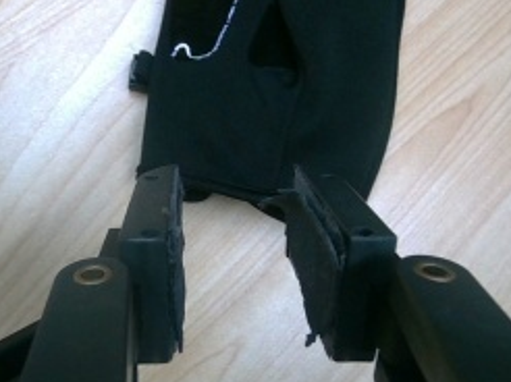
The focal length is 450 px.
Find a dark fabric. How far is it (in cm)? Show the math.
Position in the image: (271, 77)
Opposite edges: (153, 65), (395, 88)
Size in pixels = √((395 - 153)² + (88 - 65)²) = 243 px
Physical size ≈ 9.6 cm
Depth = focal length × physical size / size in pixels = 450 × 9.6 / 243 = 17.8 cm
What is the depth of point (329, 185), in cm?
10.0
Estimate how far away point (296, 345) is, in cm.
16.8
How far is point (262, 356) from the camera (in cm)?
16.5
